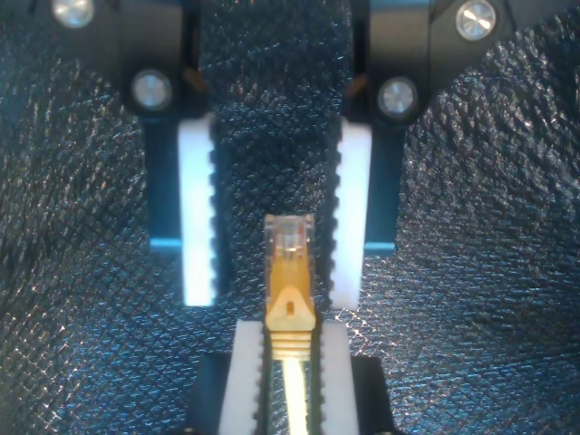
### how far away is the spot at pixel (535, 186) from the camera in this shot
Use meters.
Close to 0.407 m.

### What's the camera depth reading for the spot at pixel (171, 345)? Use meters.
Somewhere near 0.406 m.

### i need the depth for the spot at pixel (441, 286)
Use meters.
About 0.406 m from the camera.

